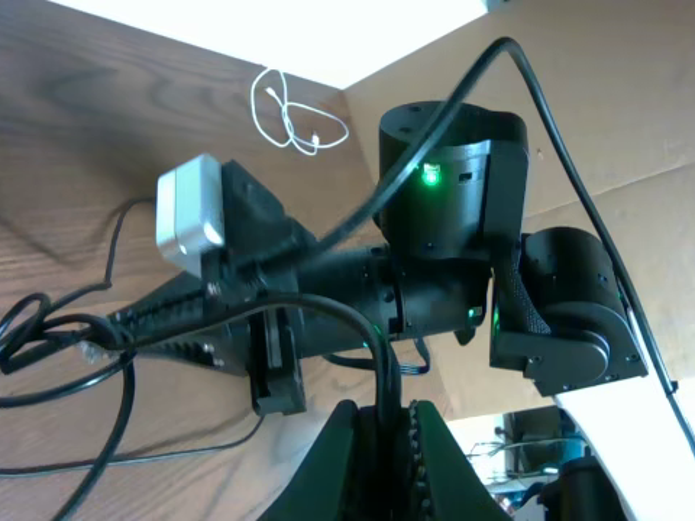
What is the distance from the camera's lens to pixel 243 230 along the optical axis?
0.594 ft

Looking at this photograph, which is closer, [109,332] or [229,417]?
[109,332]

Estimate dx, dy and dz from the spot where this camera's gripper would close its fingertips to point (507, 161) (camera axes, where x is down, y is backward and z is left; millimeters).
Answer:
(-76, -99, -61)

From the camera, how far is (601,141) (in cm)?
85.0

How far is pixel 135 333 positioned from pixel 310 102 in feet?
2.565

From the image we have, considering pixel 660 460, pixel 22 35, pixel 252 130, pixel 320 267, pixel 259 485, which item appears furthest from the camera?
pixel 252 130

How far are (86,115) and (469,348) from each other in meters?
0.849

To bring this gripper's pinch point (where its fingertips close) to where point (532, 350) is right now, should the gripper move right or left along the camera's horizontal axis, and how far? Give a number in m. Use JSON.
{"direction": "right", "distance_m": 0.082}

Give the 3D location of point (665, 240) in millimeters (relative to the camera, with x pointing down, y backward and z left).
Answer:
(-36, -826, -594)

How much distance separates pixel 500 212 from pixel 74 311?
0.400 metres

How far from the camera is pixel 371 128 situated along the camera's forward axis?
3.508ft

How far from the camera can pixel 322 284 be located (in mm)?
242

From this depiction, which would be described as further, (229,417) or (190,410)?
(229,417)

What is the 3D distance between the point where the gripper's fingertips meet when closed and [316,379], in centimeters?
62.9

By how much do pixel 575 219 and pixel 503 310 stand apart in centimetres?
78.2

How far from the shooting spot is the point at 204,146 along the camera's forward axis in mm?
652

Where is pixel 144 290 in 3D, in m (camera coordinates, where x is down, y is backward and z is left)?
(0.031, -0.510, 0.211)

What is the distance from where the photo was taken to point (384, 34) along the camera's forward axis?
875mm

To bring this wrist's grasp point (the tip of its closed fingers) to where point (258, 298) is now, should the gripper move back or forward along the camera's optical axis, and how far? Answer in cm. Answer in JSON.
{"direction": "forward", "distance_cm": 9.9}

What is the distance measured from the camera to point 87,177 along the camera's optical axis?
49.4 cm

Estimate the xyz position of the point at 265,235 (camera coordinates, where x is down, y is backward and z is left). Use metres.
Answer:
(-0.010, -0.187, 0.031)

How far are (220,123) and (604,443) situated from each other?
0.621 m

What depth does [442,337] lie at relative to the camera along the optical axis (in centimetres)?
108.2

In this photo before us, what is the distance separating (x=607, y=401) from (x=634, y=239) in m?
0.739

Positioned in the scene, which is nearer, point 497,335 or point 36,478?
point 497,335

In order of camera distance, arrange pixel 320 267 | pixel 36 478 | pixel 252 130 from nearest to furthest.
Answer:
pixel 320 267 → pixel 36 478 → pixel 252 130

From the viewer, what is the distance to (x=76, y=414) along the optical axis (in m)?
0.420
